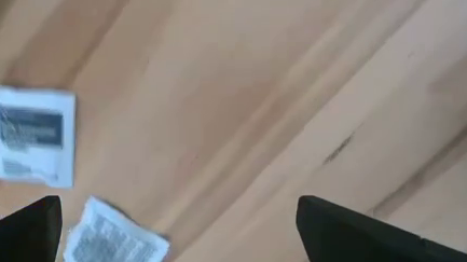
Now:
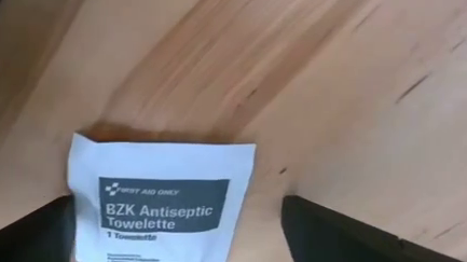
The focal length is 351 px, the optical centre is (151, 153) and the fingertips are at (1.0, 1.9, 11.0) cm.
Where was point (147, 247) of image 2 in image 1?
[24, 157]
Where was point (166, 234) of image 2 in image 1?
[34, 149]
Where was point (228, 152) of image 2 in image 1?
[62, 97]
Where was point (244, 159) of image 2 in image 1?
[70, 102]
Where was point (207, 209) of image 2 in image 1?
[54, 132]
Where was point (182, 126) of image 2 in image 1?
[44, 81]
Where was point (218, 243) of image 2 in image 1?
[64, 161]
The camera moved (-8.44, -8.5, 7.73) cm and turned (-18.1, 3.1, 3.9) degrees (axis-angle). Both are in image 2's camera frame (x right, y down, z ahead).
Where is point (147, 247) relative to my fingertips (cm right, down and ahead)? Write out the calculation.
In image 1: (24, 157)
Lens distortion: small
Corrected for the turn = (24, 157) rotated by (18.1, -3.1, -3.9) degrees = (-8, 52)
Shift in y = 52 − 247 = -195 px
Pixels from centre = 52 − 153 = -101 px
Depth = (focal length × move down − pixels from centre × move ahead) ÷ shift = (351 × (-8.5) − (-101) × 7.73) ÷ (-195) = (-2983.5 − (-780.73)) ÷ (-195) = -2202.77 ÷ (-195) = 11.3 cm
Right of the camera = (x − centre x) × depth ÷ focal length = (147 − 151) × 11.3 ÷ 351 = -0.1 cm
Down from the camera = (y − centre y) × depth ÷ focal length = (247 − 153) × 11.3 ÷ 351 = 3.0 cm
From the fingertips = (right, down, depth) − fingertips = (-0.1, 3.0, 11.3) − (1.0, 1.9, 11.0) = (-1.1, 1.1, 0.3) cm
Between the fingers? maybe
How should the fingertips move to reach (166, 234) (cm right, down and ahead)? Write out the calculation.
In image 1: (34, 149)
Lens distortion: small
Corrected for the turn = (34, 149) rotated by (18.1, -3.1, -3.9) degrees = (2, 42)
Shift in y = 42 − 234 = -192 px
Pixels from centre = 42 − 153 = -111 px
Depth = (focal length × move down − pixels from centre × move ahead) ÷ shift = (351 × (-8.5) − (-111) × 7.73) ÷ (-192) = (-2983.5 − (-858.03)) ÷ (-192) = -2125.47 ÷ (-192) = 11.1 cm
Right of the camera = (x − centre x) × depth ÷ focal length = (166 − 151) × 11.1 ÷ 351 = 0.5 cm
Down from the camera = (y − centre y) × depth ÷ focal length = (234 − 153) × 11.1 ÷ 351 = 2.6 cm
From the fingertips = (right, down, depth) − fingertips = (0.5, 2.6, 11.1) − (1.0, 1.9, 11.0) = (-0.5, 0.7, 0.1) cm
Between the fingers? yes
